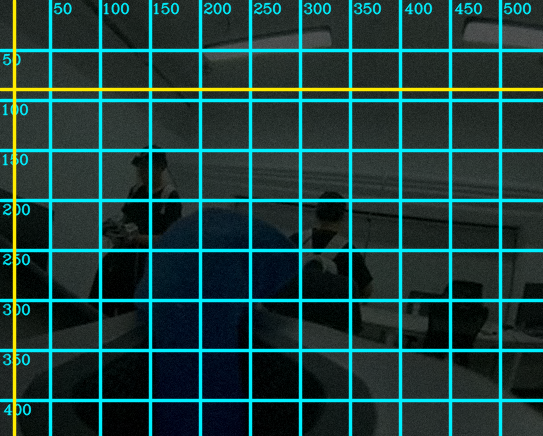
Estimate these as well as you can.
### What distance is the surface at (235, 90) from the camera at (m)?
3.67 m.

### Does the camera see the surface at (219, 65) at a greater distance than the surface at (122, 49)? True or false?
True.

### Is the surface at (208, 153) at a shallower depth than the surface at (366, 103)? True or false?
False.

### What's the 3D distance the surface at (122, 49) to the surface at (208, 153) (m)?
1.89 m.

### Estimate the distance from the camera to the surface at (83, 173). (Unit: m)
2.30 m.

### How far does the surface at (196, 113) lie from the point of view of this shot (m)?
3.93 m.

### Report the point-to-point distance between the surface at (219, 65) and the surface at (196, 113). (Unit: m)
0.99 m.

